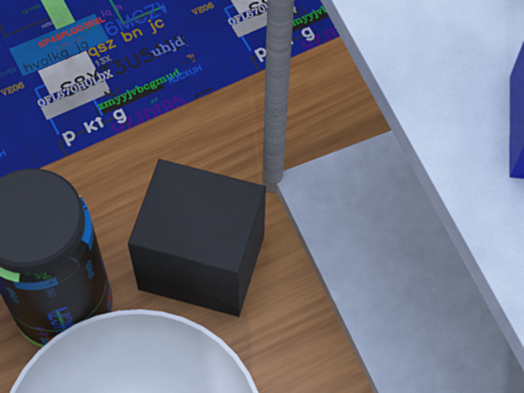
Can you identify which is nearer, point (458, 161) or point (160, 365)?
point (458, 161)

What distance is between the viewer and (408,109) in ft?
1.762

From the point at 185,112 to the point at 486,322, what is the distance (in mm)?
277

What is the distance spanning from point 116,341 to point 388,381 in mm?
185

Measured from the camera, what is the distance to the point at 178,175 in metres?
0.769

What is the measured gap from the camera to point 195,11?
166.7 centimetres

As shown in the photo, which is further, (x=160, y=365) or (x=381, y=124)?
(x=381, y=124)

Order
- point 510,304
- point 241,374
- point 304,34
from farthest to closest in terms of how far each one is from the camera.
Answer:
point 304,34, point 241,374, point 510,304

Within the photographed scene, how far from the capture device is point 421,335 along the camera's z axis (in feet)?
2.603

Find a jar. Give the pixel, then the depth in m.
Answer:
[48,255], 0.668 m

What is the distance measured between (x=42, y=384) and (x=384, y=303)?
9.42 inches

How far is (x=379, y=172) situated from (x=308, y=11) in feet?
2.818

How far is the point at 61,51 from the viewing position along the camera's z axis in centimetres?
163.5

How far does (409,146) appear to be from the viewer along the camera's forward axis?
0.533 m

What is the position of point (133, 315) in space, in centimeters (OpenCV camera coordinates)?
(-8.4, 7.9, 76.0)

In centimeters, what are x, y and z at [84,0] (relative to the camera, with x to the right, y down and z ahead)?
(-25.7, -28.5, 167.4)

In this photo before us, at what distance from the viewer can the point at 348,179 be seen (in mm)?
846

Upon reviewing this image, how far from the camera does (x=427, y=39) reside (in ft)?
1.818
